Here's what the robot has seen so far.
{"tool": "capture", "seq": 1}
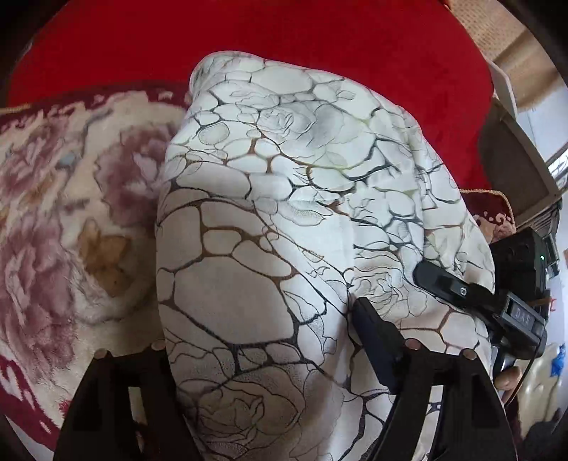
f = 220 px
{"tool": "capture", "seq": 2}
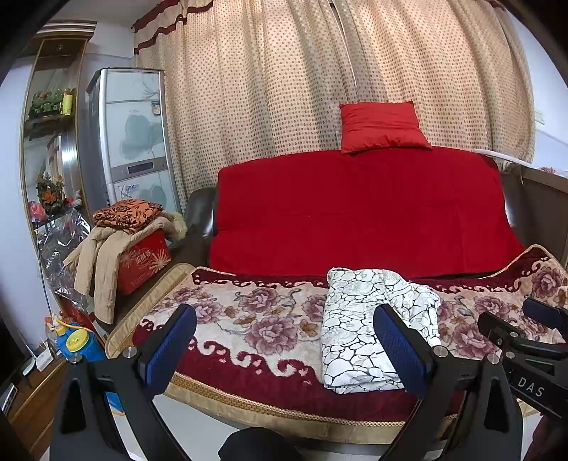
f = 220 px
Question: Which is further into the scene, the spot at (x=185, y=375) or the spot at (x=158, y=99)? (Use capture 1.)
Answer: the spot at (x=158, y=99)

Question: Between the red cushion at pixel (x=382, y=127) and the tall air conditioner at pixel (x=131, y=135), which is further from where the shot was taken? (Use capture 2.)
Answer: the tall air conditioner

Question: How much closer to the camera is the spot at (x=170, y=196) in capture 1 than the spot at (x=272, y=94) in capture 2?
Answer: 88.5 cm

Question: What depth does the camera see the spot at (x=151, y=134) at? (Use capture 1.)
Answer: 18.1 cm

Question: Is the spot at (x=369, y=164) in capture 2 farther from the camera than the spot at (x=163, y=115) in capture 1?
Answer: yes

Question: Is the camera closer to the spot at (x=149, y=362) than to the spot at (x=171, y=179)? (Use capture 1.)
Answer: yes

